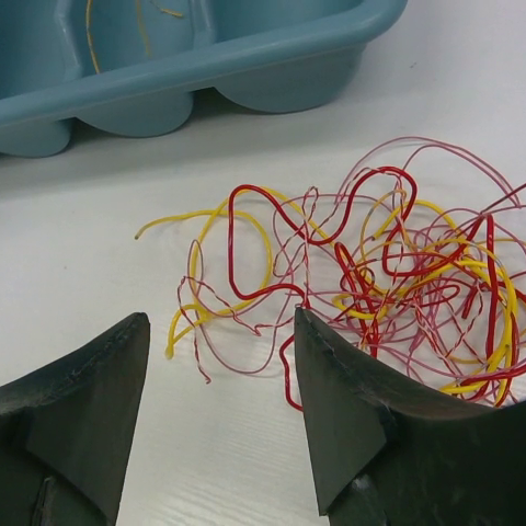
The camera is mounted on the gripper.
How far away does the blue tray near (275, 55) sit from the point where this was shot (cm)? 23.6
For alignment with the blue tray, what lateral step should the arm take (cm)? Positive means left. -2.8
